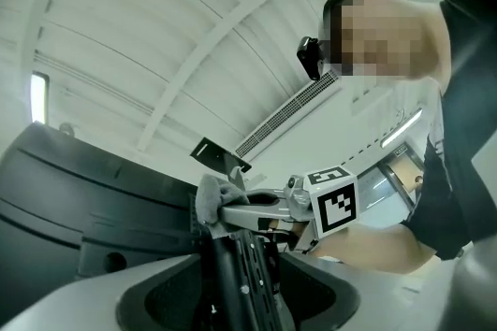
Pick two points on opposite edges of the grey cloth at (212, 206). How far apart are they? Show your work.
Actual size ≈ 6.9 cm
Endpoints: (201, 223), (230, 183)
Apparent size = √((230 − 201)² + (223 − 183)²) = 49 px
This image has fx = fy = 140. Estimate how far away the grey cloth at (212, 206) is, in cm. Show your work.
Depth = focal length × actual size / apparent size = 140 × 6.9 / 49 = 19.7 cm
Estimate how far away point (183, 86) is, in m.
1.142
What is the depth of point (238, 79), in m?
1.193
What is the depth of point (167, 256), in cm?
19.4
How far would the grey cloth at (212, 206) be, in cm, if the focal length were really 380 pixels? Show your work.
Depth = focal length × actual size / apparent size = 380 × 6.9 / 49 = 53.5 cm
